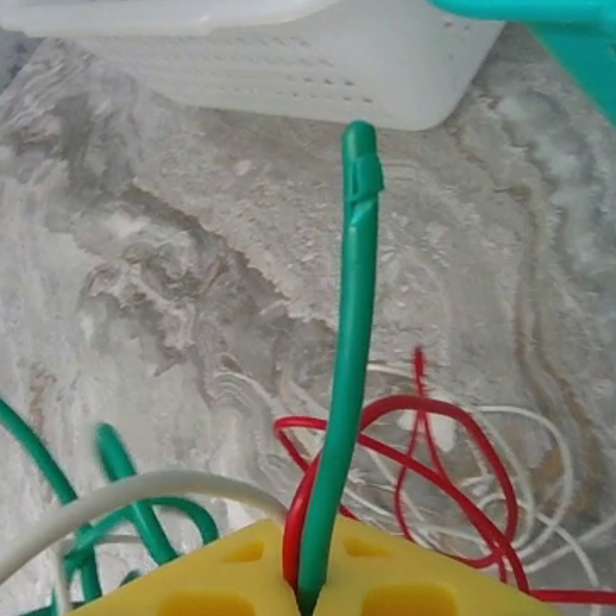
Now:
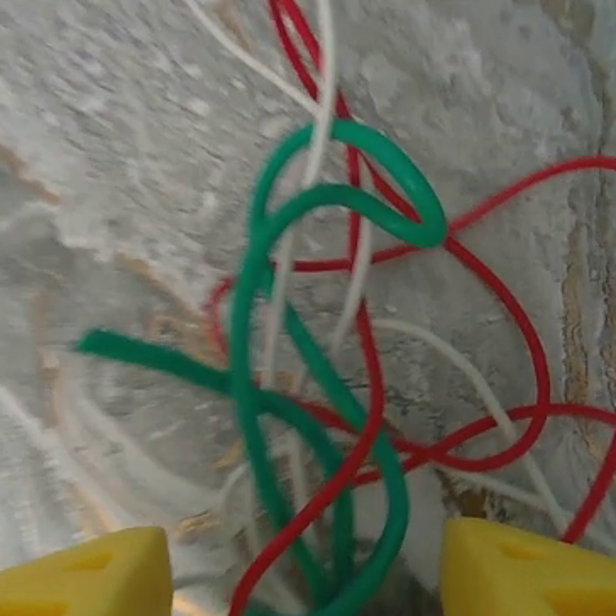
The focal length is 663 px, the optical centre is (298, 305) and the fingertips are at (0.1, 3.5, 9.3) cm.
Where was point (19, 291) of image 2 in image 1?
[268, 339]
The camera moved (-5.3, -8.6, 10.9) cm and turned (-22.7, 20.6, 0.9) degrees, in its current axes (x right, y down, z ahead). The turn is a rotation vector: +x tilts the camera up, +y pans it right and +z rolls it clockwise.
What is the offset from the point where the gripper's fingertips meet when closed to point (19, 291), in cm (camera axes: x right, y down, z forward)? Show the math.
In image 1: (268, 339)
Lens distortion: small
Corrected for the turn = (268, 339) rotated by (22.7, -20.6, -0.9) degrees = (-2, 57)
Disparity in y = 57 − 291 = -234 px
Pixels from centre = 57 − 305 = -248 px
Depth = (focal length × move down − pixels from centre × move ahead) / disparity = (663 × (-8.6) − (-248) × 10.9) / (-234) = (-5701.8 − (-2703.2)) / (-234) = -2998.6 / (-234) = 12.8 cm
Right of the camera = (x − centre x) × depth / focal length = (19 − 298) × 12.8 / 663 = -5.4 cm
Down from the camera = (y − centre y) × depth / focal length = (291 − 305) × 12.8 / 663 = -0.3 cm
Offset = (right, down, depth) − fingertips = (-5.4, -0.3, 12.8) − (0.1, 3.5, 9.3) = (-5.5, -3.8, 3.5) cm
Is that point where the fingertips would close? no
